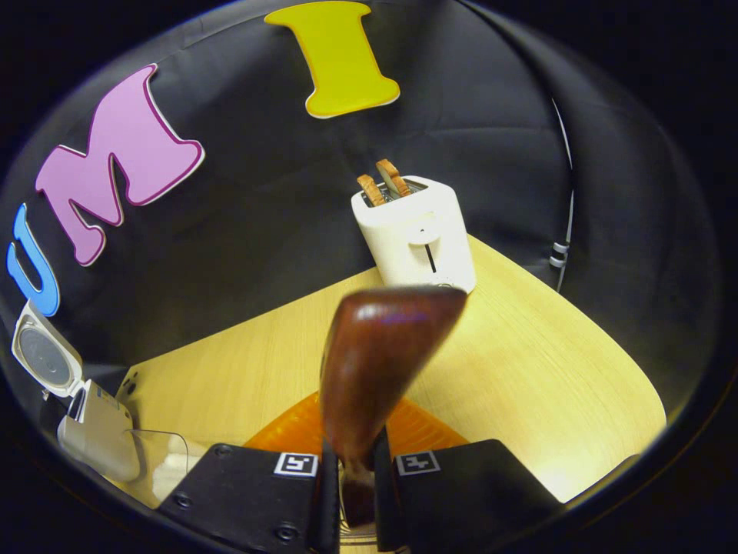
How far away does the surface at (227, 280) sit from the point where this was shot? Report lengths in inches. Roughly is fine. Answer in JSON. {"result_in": 16}
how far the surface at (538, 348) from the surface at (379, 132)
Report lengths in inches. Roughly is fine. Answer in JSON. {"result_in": 16}
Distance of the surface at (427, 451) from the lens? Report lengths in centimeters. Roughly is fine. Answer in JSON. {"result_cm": 7}
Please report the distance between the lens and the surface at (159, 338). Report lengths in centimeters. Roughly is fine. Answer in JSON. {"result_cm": 45}
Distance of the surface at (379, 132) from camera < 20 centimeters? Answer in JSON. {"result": false}
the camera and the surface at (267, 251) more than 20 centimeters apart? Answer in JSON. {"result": true}
